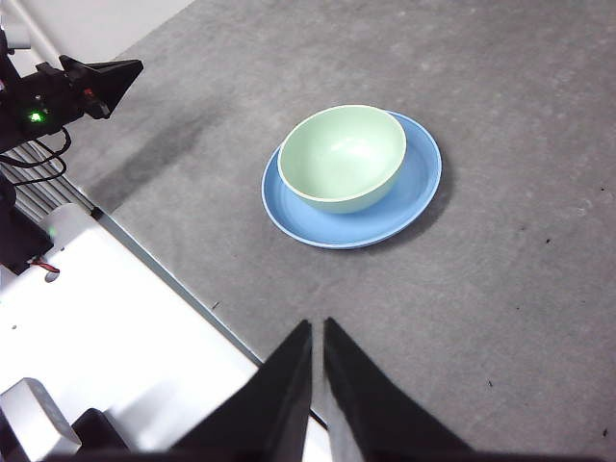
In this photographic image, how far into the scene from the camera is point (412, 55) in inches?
23.80

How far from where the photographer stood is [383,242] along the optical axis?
445mm

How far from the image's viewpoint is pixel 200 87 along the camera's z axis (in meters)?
0.678

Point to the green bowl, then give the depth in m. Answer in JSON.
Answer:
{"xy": [344, 157], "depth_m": 0.503}

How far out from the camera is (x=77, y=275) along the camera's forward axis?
1.681 feet

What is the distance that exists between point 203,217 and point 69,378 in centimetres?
21.7

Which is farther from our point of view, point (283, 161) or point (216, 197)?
point (216, 197)

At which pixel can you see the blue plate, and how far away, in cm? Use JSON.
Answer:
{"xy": [419, 188], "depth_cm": 46.3}

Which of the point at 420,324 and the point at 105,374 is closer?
the point at 420,324

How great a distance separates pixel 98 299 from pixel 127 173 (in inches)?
7.61

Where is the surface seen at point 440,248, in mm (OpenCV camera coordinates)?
(122, 19, 426)

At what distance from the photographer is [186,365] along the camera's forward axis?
418 mm

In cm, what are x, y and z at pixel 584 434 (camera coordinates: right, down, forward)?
(19.6, 15.0, 31.6)

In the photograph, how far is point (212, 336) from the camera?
1.410ft

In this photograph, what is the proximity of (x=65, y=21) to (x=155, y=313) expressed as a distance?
3.977 ft

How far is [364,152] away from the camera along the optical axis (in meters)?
0.495

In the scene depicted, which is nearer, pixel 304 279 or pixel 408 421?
pixel 408 421

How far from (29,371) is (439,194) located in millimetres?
468

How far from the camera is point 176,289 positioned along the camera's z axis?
47.7 cm
